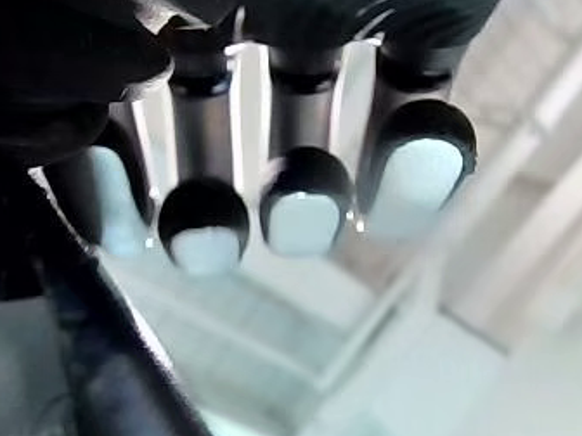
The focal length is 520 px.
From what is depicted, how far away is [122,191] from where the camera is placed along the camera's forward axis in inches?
4.14

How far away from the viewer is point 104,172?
3.93 inches

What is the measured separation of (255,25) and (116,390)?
6.1 cm

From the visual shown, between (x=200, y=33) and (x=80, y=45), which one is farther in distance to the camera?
(x=200, y=33)

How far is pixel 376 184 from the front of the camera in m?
0.118

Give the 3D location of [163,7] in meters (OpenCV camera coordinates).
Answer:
(-0.015, -0.025, 0.063)

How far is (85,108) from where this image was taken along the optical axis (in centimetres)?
6.5

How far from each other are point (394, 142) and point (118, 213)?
0.058m

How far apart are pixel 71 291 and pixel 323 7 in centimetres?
5.7

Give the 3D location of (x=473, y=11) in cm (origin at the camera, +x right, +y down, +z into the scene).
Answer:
(2.9, -3.3, 9.2)

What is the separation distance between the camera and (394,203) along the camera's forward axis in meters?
0.120

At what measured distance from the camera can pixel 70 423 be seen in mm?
56

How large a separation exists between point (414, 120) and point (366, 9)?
27 mm

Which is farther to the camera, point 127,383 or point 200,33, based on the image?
point 200,33

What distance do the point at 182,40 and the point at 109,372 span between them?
6.4cm

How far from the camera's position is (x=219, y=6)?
0.068 metres

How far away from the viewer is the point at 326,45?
9.5 cm

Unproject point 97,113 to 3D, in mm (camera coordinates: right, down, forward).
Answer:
(-26, -14, 68)

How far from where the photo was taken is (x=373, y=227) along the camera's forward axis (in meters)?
0.125

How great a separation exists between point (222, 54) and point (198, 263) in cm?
4.7
